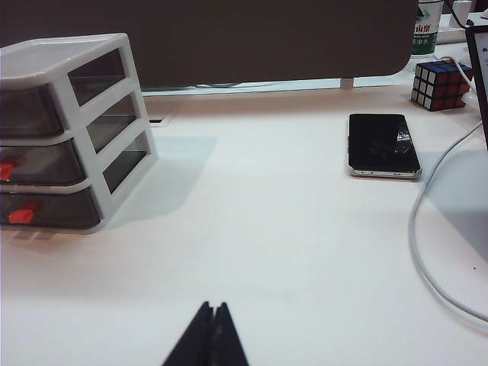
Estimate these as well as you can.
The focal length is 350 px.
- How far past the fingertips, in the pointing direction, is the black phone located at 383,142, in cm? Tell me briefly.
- Estimated 33.8 cm.
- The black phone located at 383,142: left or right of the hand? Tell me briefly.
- Right!
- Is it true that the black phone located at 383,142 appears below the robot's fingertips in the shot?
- No.
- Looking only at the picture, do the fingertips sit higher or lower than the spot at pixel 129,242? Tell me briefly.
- The fingertips are lower in the picture.
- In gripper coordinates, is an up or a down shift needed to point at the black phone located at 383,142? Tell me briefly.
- The gripper should go down.
